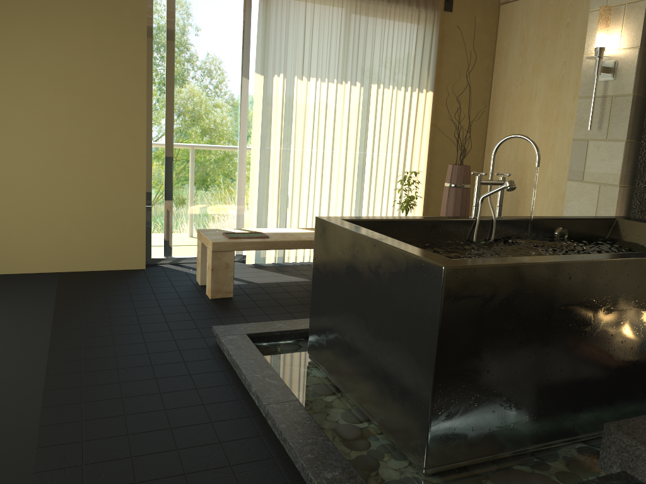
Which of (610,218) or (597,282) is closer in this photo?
(597,282)

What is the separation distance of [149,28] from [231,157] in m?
1.19

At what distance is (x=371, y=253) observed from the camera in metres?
2.21

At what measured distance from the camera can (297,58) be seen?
4697mm

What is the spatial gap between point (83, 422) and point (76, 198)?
2.51 meters

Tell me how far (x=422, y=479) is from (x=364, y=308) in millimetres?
667

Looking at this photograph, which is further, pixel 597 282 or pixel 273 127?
pixel 273 127

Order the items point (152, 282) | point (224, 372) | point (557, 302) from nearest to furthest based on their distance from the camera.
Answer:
1. point (557, 302)
2. point (224, 372)
3. point (152, 282)

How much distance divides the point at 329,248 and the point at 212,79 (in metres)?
2.65

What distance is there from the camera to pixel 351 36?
191 inches

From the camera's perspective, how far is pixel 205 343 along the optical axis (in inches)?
119

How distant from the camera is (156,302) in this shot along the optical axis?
369 centimetres

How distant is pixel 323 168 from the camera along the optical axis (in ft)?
16.2

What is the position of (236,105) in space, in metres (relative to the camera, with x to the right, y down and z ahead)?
(-0.73, -1.09, 4.77)

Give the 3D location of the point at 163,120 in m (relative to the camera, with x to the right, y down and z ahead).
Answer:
(-1.30, -0.92, 4.55)

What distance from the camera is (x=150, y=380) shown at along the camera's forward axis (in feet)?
8.32

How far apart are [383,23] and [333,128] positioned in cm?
103

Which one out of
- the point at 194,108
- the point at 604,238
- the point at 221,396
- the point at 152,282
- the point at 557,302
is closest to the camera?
the point at 557,302

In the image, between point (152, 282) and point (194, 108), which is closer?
point (152, 282)

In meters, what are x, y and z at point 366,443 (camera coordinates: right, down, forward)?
(0.16, 0.79, 2.09)

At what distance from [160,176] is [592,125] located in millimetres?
3331

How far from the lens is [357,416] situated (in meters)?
2.29

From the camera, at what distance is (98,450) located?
1.96 meters
